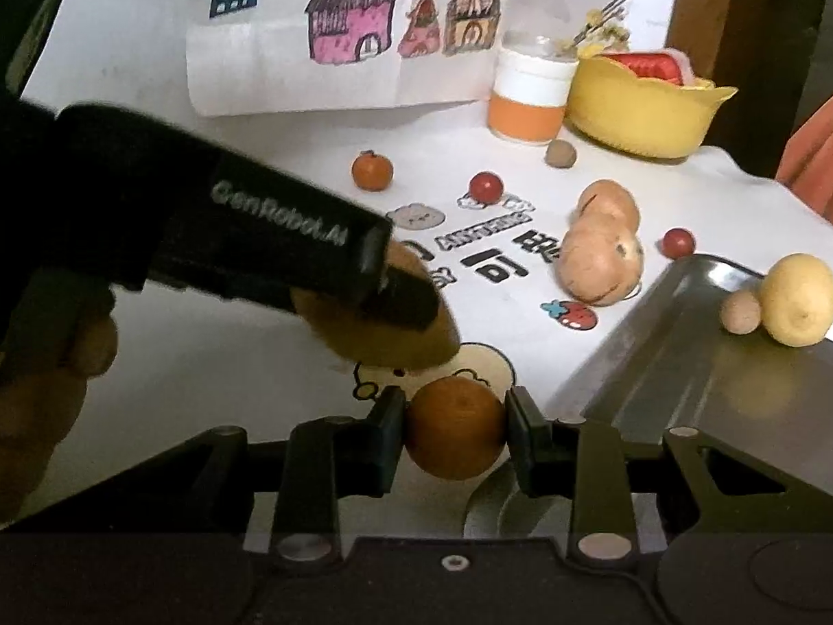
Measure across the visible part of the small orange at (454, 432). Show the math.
True size: about 2.6 cm
Edge pixels: (452, 480), (458, 376)
Apparent size = sqrt((458 - 452)^2 + (480 - 376)^2) = 104 px
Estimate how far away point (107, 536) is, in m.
0.048
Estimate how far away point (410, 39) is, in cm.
40.7
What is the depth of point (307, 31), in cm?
35.0
